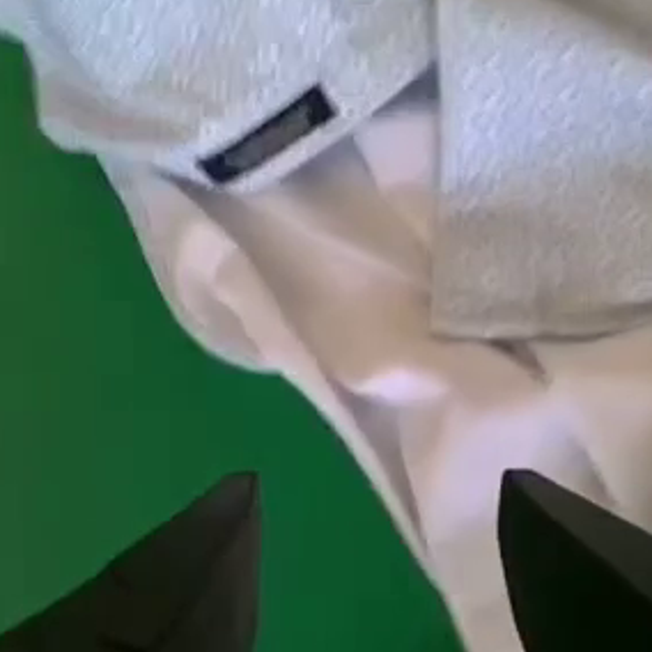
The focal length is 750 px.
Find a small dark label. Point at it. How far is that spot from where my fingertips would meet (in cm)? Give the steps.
Where the fingertips would meet: at (389, 513), depth ≈ 10.9 cm
Small dark label: at (267, 129), depth ≈ 26.0 cm
Ahead = object depth - fingertip depth = 26.0 - 10.9 = 15.1 cm
Right of the fingertips ≈ -2.8 cm
Down from the fingertips ≈ -10.8 cm
Distance = √(ahead² + right² + down²) = √(15.1² + (-2.8)² + (-10.8)²) = 18.8 cm
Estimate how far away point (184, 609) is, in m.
0.064
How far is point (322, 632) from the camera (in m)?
0.235
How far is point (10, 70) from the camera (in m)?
0.326
